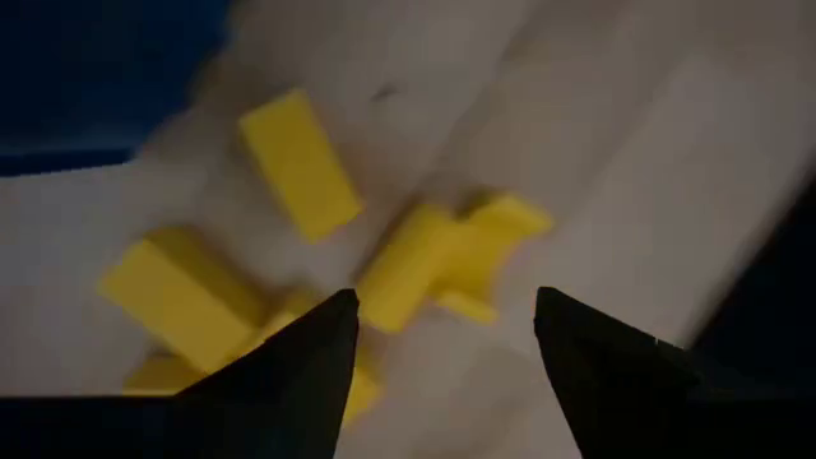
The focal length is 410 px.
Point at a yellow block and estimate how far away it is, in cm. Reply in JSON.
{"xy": [284, 134], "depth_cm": 16.6}
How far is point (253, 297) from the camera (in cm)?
19.8
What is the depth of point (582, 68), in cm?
21.1
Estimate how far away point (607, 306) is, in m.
0.24
